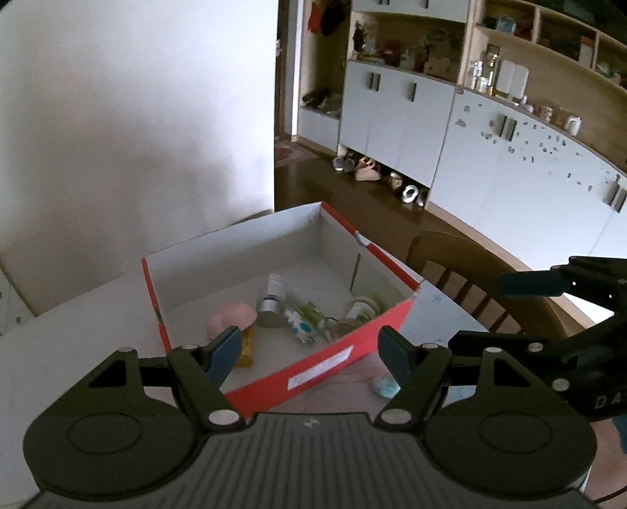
I need the actual distance from pixel column 245, row 363 to pixel column 218, row 271, not the on-screen one. In feet, please. Return JSON.
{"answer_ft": 0.5}
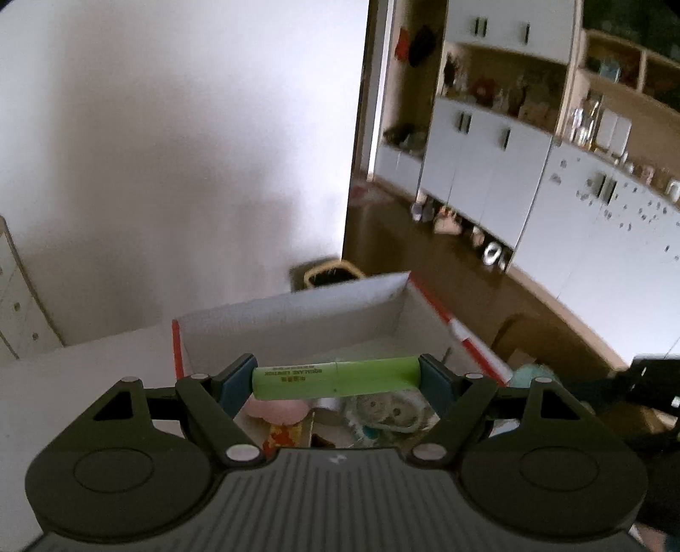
I need the actual distance from pixel column 478, row 170 to pixel column 225, row 236, not the on-screen one. In feet, please. Return JSON.
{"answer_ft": 5.7}
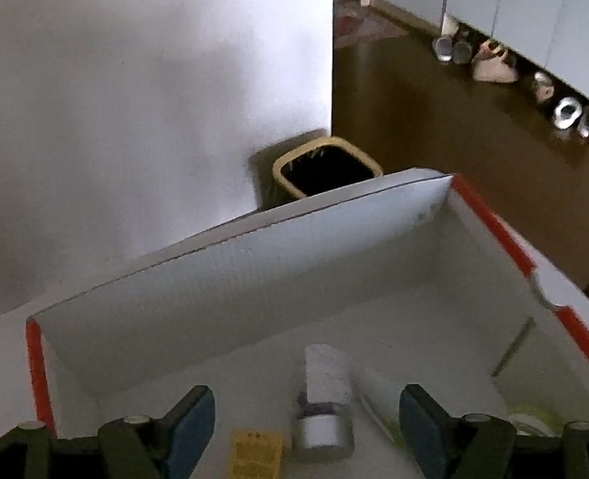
I need the actual distance from pixel column 34, row 355 to pixel column 327, row 15, not the on-screen one. In feet, please. Return JSON.
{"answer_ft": 3.5}
